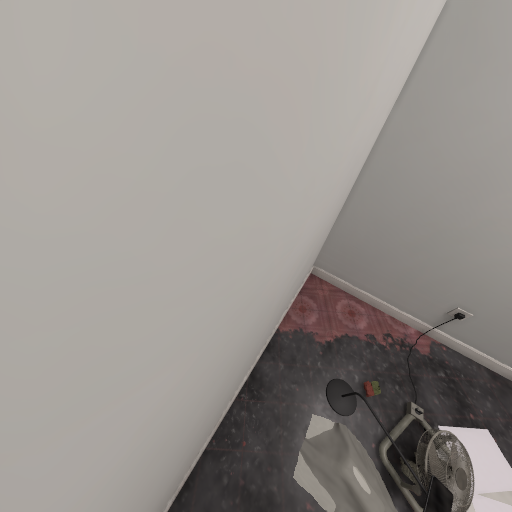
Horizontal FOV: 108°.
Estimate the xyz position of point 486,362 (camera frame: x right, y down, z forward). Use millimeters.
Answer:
(1594, 737, 1277)

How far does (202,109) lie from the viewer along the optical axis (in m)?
0.07

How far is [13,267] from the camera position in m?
0.05

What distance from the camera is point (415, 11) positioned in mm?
312

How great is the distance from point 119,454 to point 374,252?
147.2 centimetres

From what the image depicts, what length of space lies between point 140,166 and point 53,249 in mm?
37

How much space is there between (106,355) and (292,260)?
0.42 metres

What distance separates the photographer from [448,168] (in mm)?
845

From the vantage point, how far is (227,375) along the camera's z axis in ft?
1.57

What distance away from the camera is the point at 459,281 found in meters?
1.09

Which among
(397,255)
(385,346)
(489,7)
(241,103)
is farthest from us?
(385,346)

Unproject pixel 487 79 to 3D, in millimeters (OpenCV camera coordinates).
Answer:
(830, -633, 662)

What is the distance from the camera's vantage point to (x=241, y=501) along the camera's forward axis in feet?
2.70

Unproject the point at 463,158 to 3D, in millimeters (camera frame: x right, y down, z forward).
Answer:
(901, -424, 802)

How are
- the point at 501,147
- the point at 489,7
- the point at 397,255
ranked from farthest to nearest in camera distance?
1. the point at 397,255
2. the point at 501,147
3. the point at 489,7

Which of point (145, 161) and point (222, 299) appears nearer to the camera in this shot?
point (145, 161)

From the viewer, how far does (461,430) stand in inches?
41.47

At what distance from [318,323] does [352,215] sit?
81.9 centimetres

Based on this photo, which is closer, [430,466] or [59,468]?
[59,468]

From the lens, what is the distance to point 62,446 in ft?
0.33

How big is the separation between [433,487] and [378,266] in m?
1.04

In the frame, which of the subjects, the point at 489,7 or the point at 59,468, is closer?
the point at 59,468

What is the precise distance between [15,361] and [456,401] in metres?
1.92
